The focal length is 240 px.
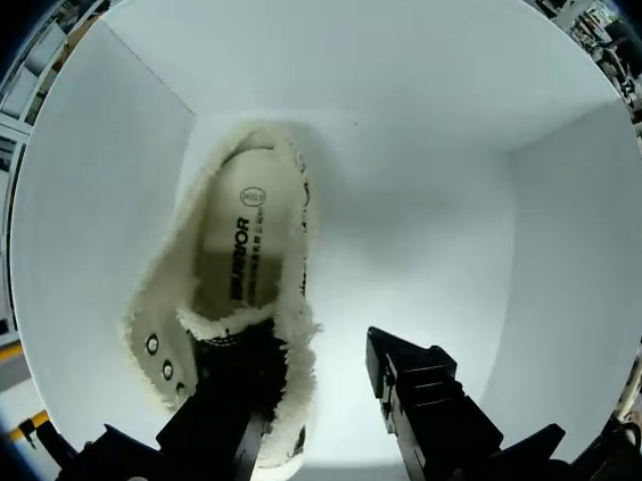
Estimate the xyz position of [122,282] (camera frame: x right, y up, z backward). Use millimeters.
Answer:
(-126, -26, -112)

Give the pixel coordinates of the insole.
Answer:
(236, 257)

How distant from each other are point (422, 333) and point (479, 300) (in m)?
0.058

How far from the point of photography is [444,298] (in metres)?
0.164

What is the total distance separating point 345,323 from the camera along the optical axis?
16.1cm

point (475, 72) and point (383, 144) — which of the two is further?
point (383, 144)

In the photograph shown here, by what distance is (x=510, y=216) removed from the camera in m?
0.163

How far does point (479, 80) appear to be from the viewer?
3.64 inches

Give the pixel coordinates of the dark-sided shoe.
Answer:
(236, 307)

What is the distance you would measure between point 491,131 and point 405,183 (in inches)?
3.48

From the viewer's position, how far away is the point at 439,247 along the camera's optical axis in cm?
16.5

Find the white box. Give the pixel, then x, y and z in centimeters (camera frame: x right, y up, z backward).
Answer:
[412,81], at (5.4, 9.5, -11.3)

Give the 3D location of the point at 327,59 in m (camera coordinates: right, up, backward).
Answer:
(0.003, 0.100, -0.105)

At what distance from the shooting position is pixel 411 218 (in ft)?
0.541

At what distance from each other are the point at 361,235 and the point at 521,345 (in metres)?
0.164

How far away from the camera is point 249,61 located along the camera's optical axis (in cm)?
10.7

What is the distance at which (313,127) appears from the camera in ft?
0.541

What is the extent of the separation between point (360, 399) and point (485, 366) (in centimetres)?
12.3

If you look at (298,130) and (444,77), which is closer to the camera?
(444,77)

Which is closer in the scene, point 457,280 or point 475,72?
point 475,72
